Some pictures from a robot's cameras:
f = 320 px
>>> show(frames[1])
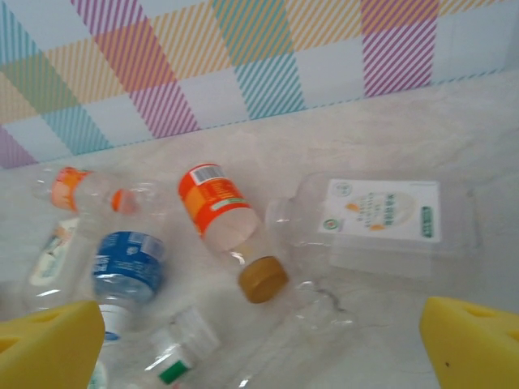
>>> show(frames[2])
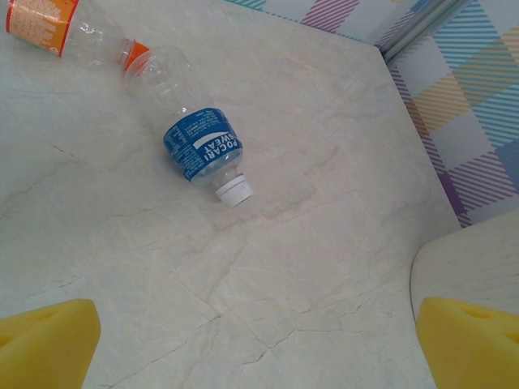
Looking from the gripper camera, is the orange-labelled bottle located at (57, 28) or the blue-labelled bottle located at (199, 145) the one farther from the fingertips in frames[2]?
The orange-labelled bottle.
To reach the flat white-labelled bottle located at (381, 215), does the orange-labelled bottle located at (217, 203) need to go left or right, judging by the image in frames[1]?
Right.
